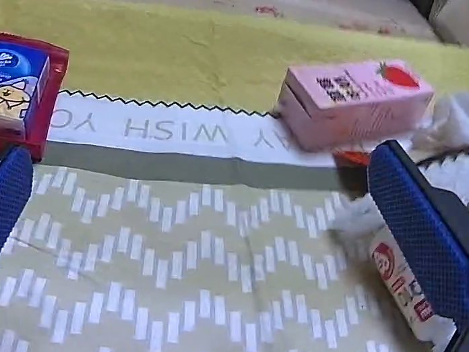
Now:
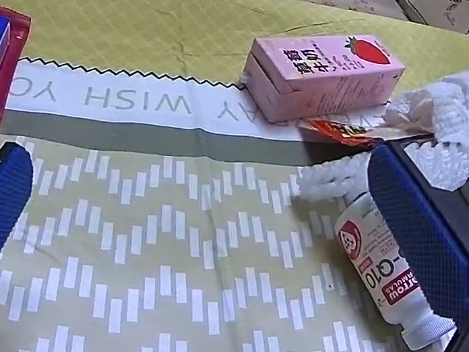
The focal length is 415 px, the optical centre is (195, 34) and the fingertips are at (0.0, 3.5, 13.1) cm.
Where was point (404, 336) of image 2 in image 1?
out of view
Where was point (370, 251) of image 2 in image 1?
[402, 271]
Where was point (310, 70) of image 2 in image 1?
[343, 98]
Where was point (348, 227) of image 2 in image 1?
[381, 248]
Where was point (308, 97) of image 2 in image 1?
[342, 124]
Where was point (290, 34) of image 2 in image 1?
[322, 61]
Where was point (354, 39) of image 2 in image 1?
[385, 65]
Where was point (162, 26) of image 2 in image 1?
[197, 57]
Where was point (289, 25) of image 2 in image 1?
[320, 53]
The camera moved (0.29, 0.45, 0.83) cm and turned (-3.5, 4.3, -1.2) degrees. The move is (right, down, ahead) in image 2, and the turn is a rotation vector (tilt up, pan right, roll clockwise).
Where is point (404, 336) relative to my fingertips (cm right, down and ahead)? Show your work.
Same point in image 1: out of view, so can't triangulate
Depth ≈ 13.5 cm
Right of the camera ≈ 9.7 cm
Down from the camera ≈ 13.9 cm
From the fingertips = (right, down, depth) − fingertips = (9.7, 13.9, 13.5) − (0.0, 3.5, 13.1) = (9.7, 10.4, 0.4) cm
If I closed now, would that point be between the fingertips? no
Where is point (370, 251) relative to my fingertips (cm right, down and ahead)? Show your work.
Same point in image 1: (402, 271)
Lens distortion: too large to triangulate
Depth ≈ 16.4 cm
Right of the camera ≈ 8.3 cm
Down from the camera ≈ 10.2 cm
From the fingertips = (right, down, depth) − fingertips = (8.3, 10.2, 16.4) − (0.0, 3.5, 13.1) = (8.3, 6.7, 3.3) cm
If I closed now, would that point be between the fingertips? no
